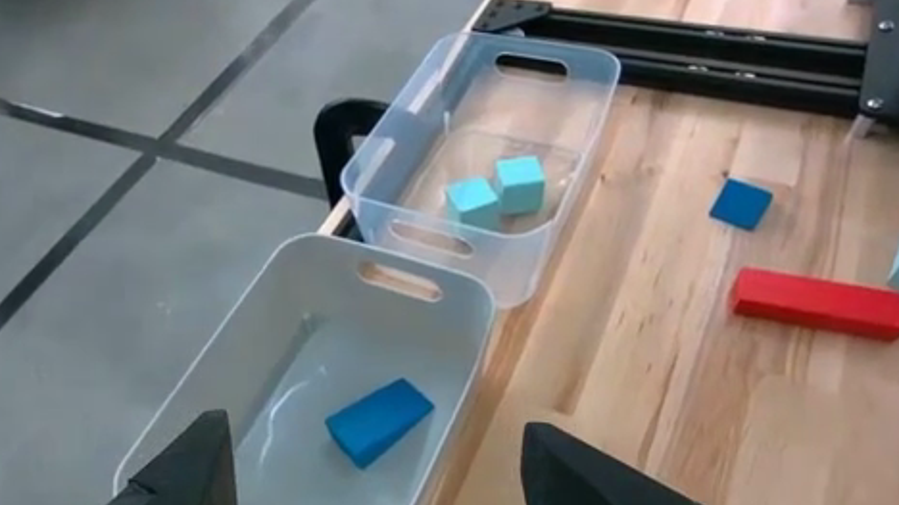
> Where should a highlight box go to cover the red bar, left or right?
right
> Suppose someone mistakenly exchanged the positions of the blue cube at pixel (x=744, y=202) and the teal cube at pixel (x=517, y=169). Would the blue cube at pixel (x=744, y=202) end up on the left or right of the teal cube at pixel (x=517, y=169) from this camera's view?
left
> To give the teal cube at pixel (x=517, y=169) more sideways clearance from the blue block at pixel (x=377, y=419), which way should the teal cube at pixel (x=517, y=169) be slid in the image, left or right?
right
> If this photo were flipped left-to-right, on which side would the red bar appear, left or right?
left
